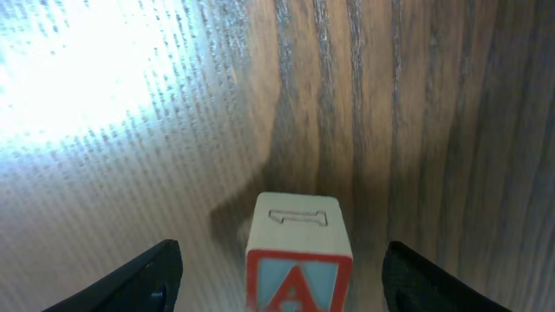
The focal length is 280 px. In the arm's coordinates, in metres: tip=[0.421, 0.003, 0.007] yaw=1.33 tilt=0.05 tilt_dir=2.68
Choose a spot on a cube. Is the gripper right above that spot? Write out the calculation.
Cube: pixel (299, 255)
Where the gripper would land: (276, 256)
Gap right in the picture ≈ 0.006 m
Gap up in the picture ≈ 0.012 m
Picture right, in the arm's axes = (cos(yaw), sin(yaw)) = (cos(1.33), sin(1.33)) = (0.238, 0.971)
Picture up, in the arm's axes = (-sin(yaw), cos(yaw)) = (-0.971, 0.238)
Move = gap right · picture right + gap up · picture up = 0.006 · (0.238, 0.971) + 0.012 · (-0.971, 0.238) = (-0.010, 0.009) m
Goal = tip + move = (0.421, 0.003) + (-0.010, 0.009) = (0.411, 0.012) m
Length of the move = √((-0.010)² + 0.009²) = 0.013 m
Lined up (within 0.02 m)? 0.013 < 0.02, so yes
